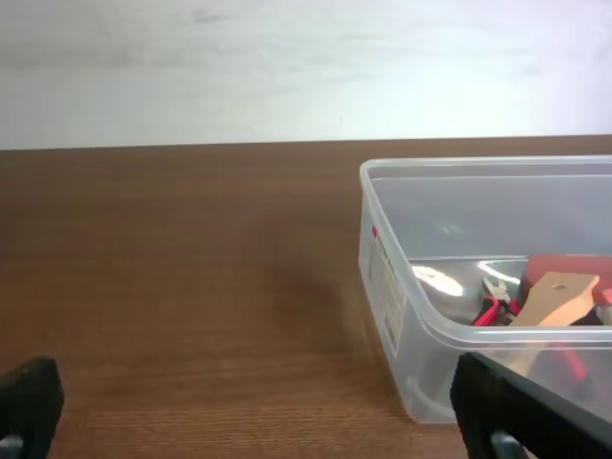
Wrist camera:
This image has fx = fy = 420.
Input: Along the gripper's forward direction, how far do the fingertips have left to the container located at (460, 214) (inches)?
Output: 10.2
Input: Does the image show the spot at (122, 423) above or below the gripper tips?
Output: below
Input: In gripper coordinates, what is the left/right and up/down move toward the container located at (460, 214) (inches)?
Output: right 6.9, down 2.9
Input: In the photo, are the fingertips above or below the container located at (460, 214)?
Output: below
